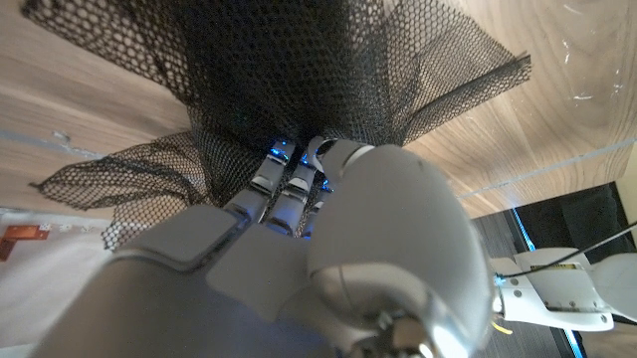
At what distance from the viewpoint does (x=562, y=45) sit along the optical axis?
206 millimetres

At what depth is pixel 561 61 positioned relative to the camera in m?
0.222

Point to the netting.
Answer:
(300, 70)

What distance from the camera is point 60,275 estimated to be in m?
0.374

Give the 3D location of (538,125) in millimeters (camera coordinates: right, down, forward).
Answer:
(303, -79, 310)

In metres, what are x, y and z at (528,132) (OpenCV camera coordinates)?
(0.300, -0.073, 0.323)

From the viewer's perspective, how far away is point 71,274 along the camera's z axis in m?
0.382

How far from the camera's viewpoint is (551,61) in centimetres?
22.1

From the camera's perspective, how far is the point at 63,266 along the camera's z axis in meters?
0.378

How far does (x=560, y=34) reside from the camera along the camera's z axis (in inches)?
7.72

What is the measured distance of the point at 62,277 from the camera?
0.376 m
